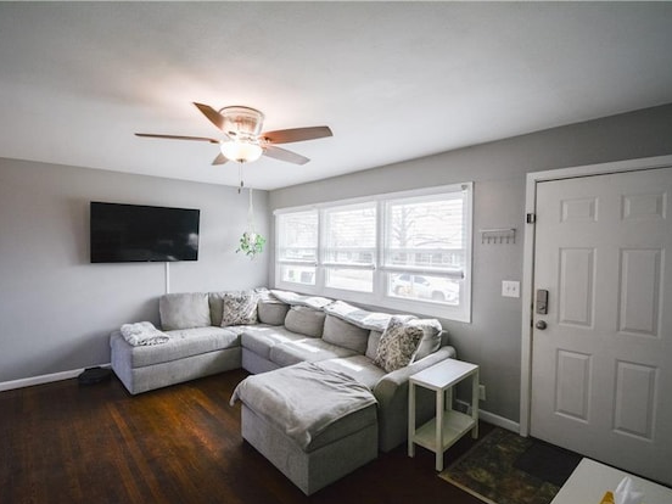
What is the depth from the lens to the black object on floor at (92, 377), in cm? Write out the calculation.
Opposite edges: (77, 378), (111, 373)
True size across the view: about 38.0 cm
Apparent size = sqrt((111 - 77)^2 + (378 - 373)^2) = 34 px
Focal length: about 330 px
Depth = focal length * true size / apparent size = 330 * 38.0 / 34 = 368.8 cm
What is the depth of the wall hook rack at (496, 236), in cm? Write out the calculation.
Opposite edges: (480, 237), (516, 235)
True size across the view: about 30.9 cm
Apparent size = sqrt((516 - 480)^2 + (237 - 235)^2) = 36 px
Depth = focal length * true size / apparent size = 330 * 30.9 / 36 = 283.2 cm
